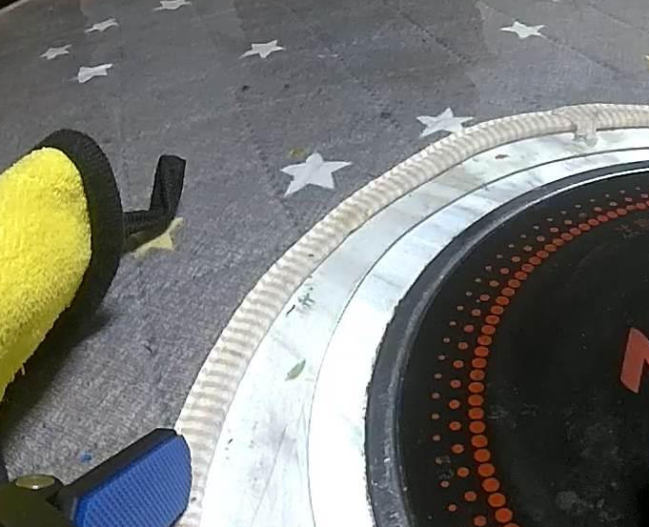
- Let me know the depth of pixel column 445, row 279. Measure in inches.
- 8.0 inches
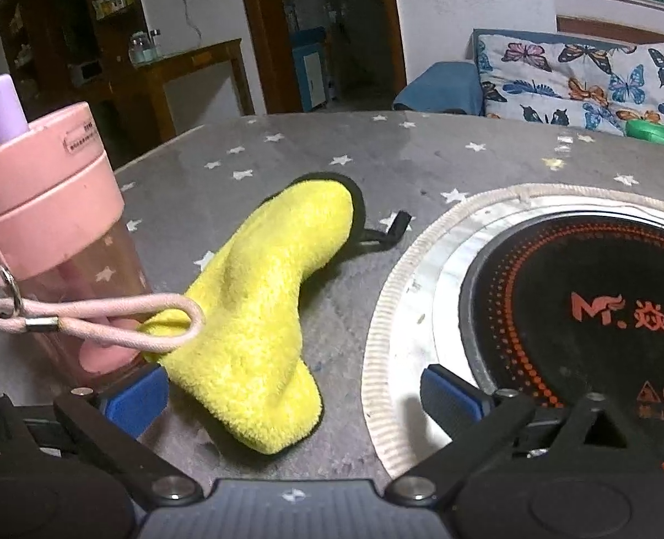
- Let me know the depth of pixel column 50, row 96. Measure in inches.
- 118.5 inches
